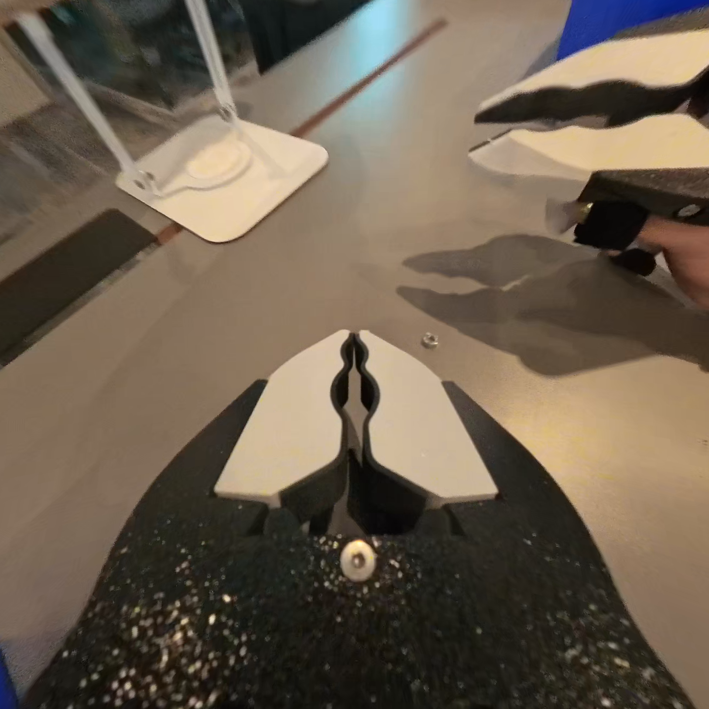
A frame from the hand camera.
| distance camera to the spot at (9, 29) | 214.3 cm |
| more remote of the spot at (329, 363) and the spot at (665, 239) | The spot at (665, 239) |
| the spot at (345, 282) depth estimate | 24.3 cm |
| nearest pick (the spot at (125, 476), the spot at (344, 661)) | The spot at (344, 661) |
| distance from camera to the spot at (682, 250) | 14.5 cm |
| the spot at (344, 661) ↔ the spot at (125, 476) distance | 21.4 cm |
